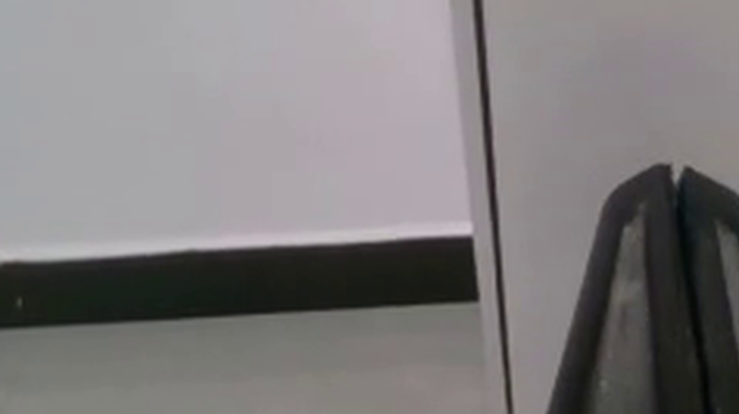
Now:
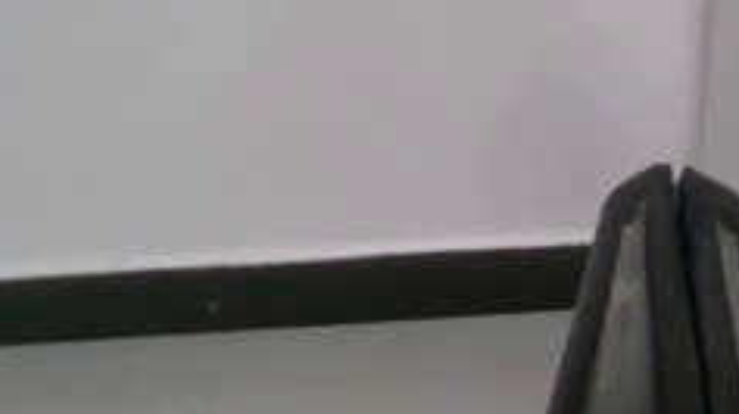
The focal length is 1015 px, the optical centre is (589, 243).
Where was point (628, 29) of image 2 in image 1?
[381, 25]
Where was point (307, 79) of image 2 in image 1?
[65, 75]
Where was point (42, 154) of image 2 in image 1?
out of view
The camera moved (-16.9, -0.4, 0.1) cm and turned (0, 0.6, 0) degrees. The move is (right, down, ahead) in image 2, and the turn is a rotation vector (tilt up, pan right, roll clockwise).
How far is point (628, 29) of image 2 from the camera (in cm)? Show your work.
Match in image 1: (381, 25)
Lens distortion: small
With the camera's turn undone = (381, 25) rotated by (0, -0.6, 0) degrees = (370, 25)
Parallax in x = 370 - 628 = -258 px
Pixels from centre = 370 - 589 = -219 px
Depth = (focal length * move right - pixels from centre * move ahead) / parallax = (1015 * (-16.9) - (-219) * 0.1) / (-258) = (-17153.5 - (-21.9)) / (-258) = -17131.6 / (-258) = 66.4 cm
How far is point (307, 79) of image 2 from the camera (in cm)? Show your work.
Match in image 1: (65, 75)
Lens distortion: small
With the camera's turn undone = (65, 75) rotated by (0, -0.6, 0) degrees = (51, 74)
Parallax in x = 51 - 307 = -256 px
Pixels from centre = 51 - 589 = -538 px
Depth = (focal length * move right - pixels from centre * move ahead) / parallax = (1015 * (-16.9) - (-538) * 0.1) / (-256) = (-17153.5 - (-53.8)) / (-256) = -17099.7 / (-256) = 66.8 cm
